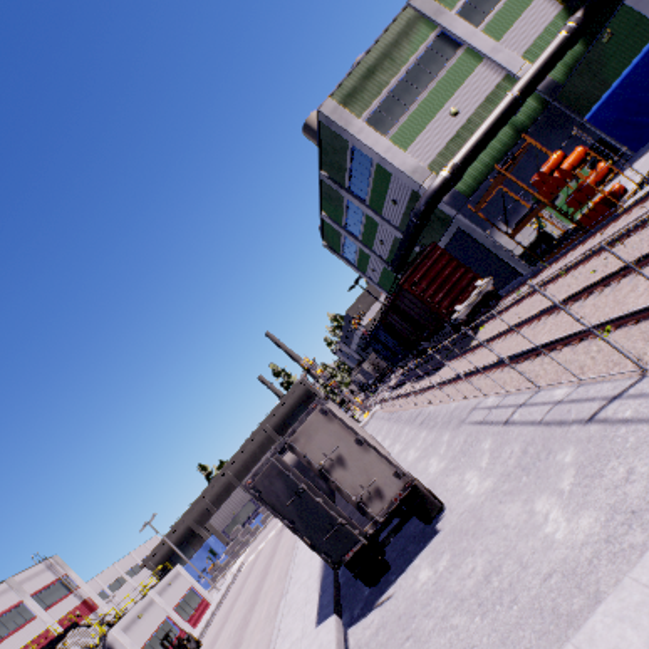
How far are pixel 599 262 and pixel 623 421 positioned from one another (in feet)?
33.2

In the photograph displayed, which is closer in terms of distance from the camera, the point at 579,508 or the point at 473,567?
the point at 579,508

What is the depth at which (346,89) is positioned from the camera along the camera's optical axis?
108 feet

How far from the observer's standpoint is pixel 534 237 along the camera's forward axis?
30.5 meters

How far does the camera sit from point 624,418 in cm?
835

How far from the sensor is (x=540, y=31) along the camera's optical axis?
3327 centimetres

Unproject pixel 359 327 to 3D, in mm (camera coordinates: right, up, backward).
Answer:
(4405, -790, -76660)

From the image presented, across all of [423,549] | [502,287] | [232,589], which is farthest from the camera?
[232,589]

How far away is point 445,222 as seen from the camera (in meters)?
33.8

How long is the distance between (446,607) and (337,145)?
3048cm

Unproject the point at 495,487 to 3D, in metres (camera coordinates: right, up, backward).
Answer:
(3.46, -3.42, -11.46)

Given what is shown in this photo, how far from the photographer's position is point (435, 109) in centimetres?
3254

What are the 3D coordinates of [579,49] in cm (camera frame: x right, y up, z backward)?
(1367, 1494, -3306)

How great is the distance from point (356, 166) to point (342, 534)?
2865 centimetres

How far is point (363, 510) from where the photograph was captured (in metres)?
12.0

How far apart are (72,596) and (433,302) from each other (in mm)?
43590

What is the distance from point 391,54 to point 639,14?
40.3 ft

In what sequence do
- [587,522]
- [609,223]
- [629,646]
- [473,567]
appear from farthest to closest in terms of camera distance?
1. [609,223]
2. [473,567]
3. [587,522]
4. [629,646]

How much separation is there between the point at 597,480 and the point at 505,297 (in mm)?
23357

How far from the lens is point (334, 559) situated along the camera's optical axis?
11778 mm

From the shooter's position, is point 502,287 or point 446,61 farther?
point 502,287

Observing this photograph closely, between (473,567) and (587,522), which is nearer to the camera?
(587,522)

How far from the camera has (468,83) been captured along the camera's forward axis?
32801 mm
